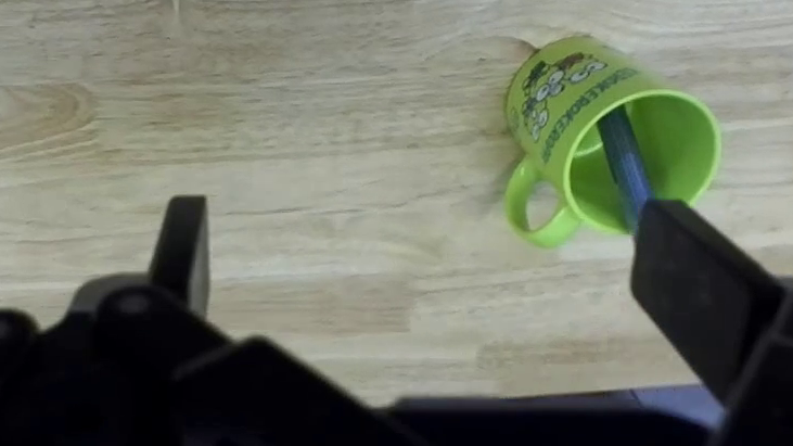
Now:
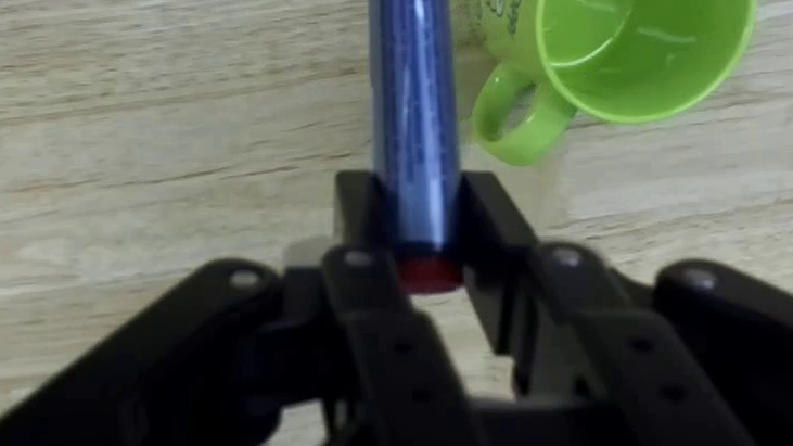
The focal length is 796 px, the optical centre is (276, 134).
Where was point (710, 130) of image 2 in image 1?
hidden
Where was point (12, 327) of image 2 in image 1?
hidden
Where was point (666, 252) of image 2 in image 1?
[625, 287]
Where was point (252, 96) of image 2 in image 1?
[337, 157]
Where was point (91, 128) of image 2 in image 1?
[211, 171]
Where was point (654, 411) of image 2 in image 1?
on the gripper
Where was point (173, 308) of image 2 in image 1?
on the gripper
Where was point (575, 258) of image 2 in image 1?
on the gripper
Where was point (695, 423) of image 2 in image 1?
on the gripper
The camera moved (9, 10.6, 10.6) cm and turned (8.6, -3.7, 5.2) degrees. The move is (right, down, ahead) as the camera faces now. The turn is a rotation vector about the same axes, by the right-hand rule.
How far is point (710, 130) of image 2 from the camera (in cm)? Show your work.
In image 1: hidden, so can't triangulate
Depth ≈ 41.9 cm
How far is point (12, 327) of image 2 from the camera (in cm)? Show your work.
In image 1: hidden, so can't triangulate
Depth ≈ 42.9 cm
